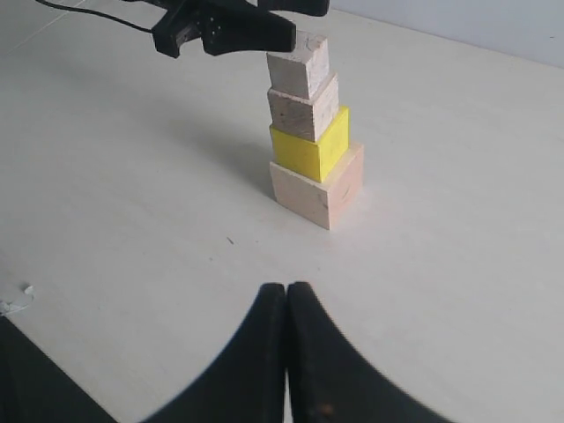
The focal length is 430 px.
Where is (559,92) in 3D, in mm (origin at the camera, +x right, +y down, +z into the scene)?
(384, -141, 604)

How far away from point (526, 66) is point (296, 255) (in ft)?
1.47

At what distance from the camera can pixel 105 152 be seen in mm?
649

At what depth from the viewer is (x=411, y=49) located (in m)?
0.70

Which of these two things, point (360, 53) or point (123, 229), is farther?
point (360, 53)

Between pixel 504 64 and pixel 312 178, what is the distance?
39.1cm

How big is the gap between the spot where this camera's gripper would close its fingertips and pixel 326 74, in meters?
0.31

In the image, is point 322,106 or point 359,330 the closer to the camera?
point 322,106

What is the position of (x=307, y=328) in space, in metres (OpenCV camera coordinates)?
(0.006, 0.028, 0.090)

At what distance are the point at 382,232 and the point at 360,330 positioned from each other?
121mm

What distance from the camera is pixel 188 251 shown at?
529mm

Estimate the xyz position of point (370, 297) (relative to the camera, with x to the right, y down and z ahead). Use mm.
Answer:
(96, 110, 466)

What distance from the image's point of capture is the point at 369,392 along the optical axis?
0.224ft

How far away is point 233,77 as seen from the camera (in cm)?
71.5

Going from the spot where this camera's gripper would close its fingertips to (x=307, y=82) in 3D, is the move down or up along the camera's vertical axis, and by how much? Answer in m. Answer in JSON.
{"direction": "up", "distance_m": 0.130}

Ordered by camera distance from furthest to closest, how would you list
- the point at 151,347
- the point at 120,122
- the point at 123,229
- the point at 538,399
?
the point at 120,122 > the point at 123,229 > the point at 151,347 > the point at 538,399

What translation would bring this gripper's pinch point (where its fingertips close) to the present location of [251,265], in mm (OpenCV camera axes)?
(-35, 49, 387)

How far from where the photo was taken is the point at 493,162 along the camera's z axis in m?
0.55

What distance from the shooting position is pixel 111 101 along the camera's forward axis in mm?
716

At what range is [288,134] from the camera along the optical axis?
434mm

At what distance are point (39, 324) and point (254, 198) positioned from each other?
0.940ft

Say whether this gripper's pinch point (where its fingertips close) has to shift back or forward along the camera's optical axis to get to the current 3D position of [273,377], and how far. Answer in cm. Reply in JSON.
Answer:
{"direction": "back", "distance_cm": 4.6}

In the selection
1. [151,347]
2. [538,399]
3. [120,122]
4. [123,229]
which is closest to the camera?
[538,399]

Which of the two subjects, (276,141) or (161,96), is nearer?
(276,141)

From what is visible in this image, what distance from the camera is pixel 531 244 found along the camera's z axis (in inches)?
18.84

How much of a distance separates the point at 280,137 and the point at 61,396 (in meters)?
0.35

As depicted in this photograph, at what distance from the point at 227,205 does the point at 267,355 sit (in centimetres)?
48.8
